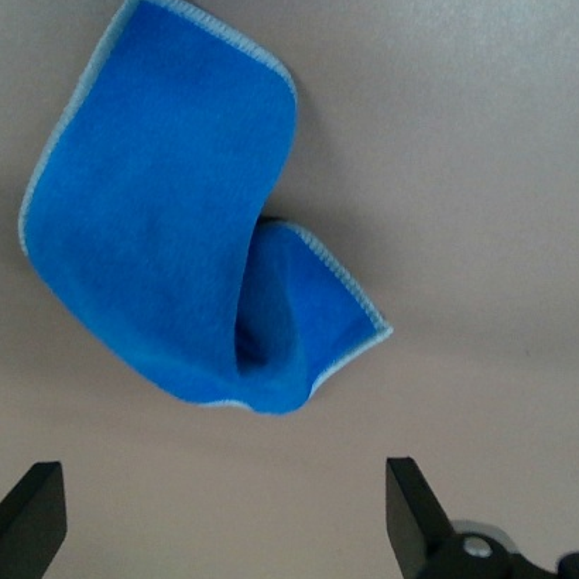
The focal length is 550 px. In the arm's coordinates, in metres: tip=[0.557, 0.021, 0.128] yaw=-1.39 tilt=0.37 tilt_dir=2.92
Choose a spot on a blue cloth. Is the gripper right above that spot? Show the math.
Blue cloth: pixel (229, 307)
Where the gripper would land: (258, 342)
Offset right in the picture ≈ -0.009 m
Offset up in the picture ≈ 0.024 m
Picture right, in the arm's axes = (cos(yaw), sin(yaw)) = (cos(-1.39), sin(-1.39)) = (0.180, -0.984)
Picture up, in the arm's axes = (-sin(yaw), cos(yaw)) = (0.984, 0.180)
Move = offset right × picture right + offset up × picture up = -0.009 × (0.180, -0.984) + 0.024 × (0.984, 0.180) = (0.022, 0.013) m
Goal = tip + move = (0.557, 0.021) + (0.022, 0.013) = (0.579, 0.034) m
Length of the move = √(0.022² + 0.013²) = 0.026 m
Lined up (within 0.02 m)? 0.026 ≥ 0.02, so no
